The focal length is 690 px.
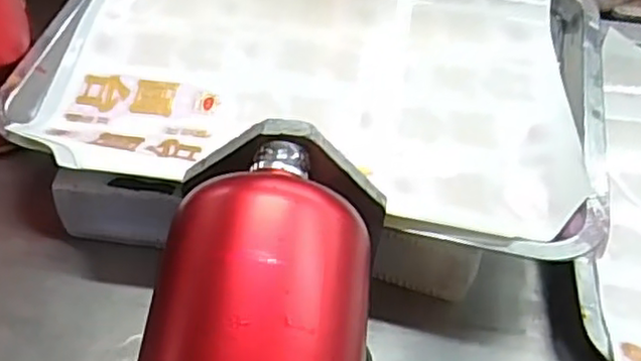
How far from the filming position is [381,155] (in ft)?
1.348

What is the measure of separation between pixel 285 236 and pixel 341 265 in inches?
0.99

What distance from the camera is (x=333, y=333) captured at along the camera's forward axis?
258 millimetres

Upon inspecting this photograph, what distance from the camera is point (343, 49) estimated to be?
47.5cm

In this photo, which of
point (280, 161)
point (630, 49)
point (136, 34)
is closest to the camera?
point (280, 161)

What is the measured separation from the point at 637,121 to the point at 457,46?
0.142m

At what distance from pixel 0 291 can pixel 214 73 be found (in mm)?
192

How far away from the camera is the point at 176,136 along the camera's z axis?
0.408 meters

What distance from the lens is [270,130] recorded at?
30.8 centimetres

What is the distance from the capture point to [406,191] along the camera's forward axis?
1.288 feet

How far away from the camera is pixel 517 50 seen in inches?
19.30

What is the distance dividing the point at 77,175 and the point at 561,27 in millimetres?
343

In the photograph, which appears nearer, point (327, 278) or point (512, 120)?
point (327, 278)

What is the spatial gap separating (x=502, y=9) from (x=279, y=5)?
15.8 centimetres

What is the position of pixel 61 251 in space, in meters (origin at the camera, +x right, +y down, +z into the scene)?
(-0.161, 0.044, 0.415)

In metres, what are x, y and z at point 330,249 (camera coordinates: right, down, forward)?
(0.003, 0.027, 0.272)

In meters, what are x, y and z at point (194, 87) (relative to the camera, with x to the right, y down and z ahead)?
(-0.082, -0.059, 0.443)

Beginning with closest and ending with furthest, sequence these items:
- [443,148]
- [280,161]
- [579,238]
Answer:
[280,161]
[579,238]
[443,148]

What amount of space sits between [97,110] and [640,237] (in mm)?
338

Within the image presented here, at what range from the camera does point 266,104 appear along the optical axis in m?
0.438

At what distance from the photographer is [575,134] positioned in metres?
0.416

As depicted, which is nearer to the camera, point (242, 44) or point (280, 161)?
point (280, 161)
